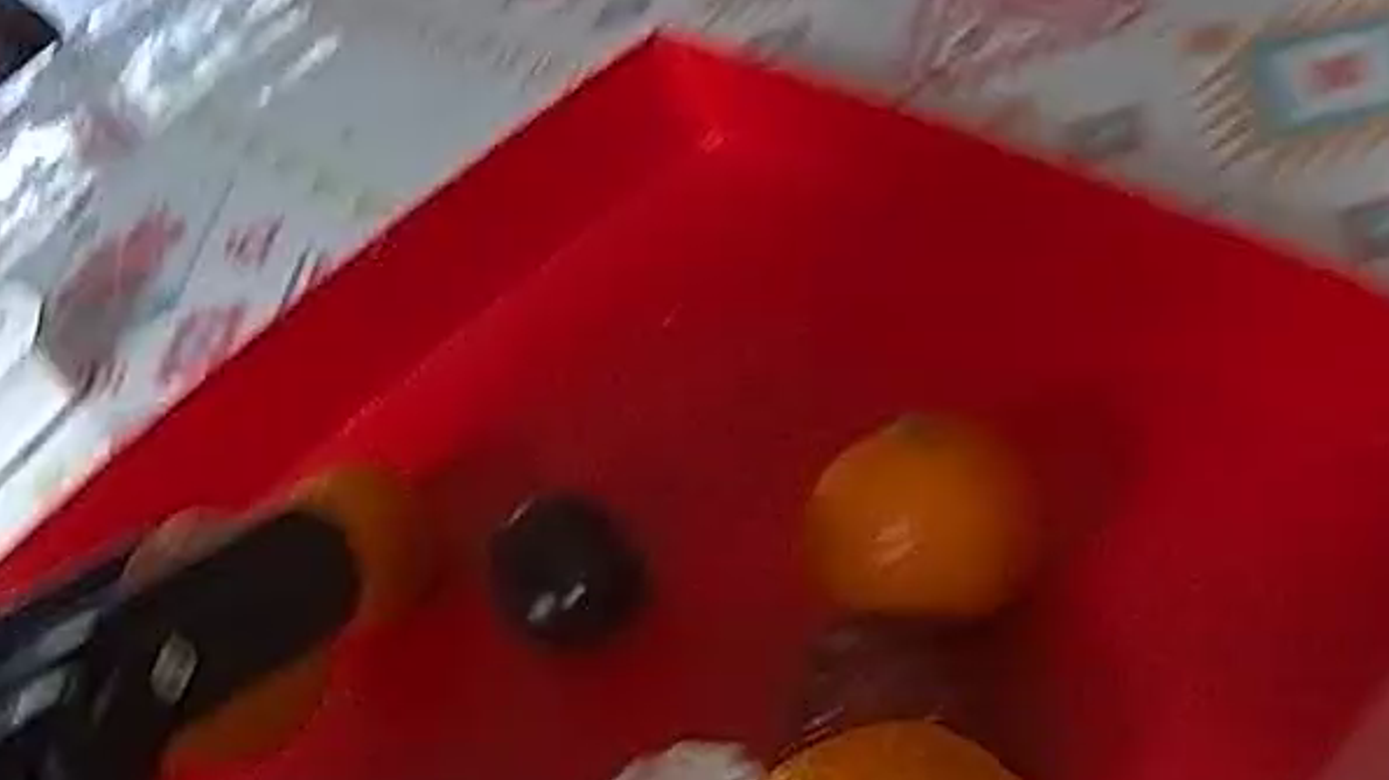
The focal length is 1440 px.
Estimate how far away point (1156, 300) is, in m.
0.250
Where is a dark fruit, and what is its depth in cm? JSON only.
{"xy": [568, 575], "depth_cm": 23.5}
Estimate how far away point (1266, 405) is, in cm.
24.0
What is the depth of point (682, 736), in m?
0.229
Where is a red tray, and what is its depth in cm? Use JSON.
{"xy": [1308, 491], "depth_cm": 22.6}
